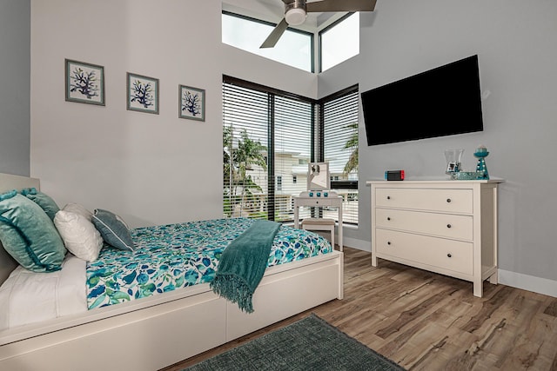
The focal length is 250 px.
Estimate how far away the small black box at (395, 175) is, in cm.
272.2
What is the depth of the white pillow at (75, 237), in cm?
139.6
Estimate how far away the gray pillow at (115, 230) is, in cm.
160.9
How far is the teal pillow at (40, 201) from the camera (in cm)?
162.5
